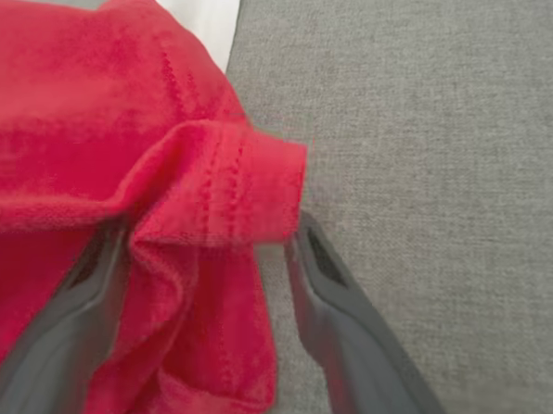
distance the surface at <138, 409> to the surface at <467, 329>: 8.2 centimetres
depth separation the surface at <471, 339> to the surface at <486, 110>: 3.7 centimetres
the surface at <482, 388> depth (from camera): 10.5 centimetres
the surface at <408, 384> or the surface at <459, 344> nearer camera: the surface at <408, 384>
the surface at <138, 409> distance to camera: 10.7 centimetres
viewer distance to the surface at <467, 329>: 11.3 centimetres
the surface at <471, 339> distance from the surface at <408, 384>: 4.9 centimetres
